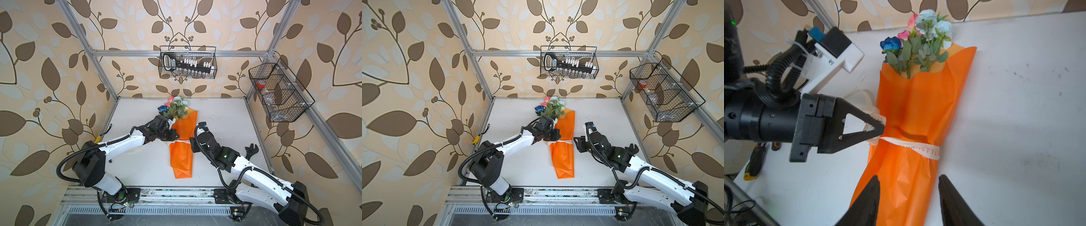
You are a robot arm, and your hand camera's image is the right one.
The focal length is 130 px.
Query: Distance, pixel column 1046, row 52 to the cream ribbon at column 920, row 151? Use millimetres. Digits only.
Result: 396
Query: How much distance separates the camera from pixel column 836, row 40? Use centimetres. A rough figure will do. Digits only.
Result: 17
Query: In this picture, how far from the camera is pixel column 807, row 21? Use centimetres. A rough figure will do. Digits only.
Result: 61
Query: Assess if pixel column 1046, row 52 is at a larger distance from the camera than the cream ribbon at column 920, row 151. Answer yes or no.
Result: yes
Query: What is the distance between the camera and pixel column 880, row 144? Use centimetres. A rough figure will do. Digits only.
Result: 29
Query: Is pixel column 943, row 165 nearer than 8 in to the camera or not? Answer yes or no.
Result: no
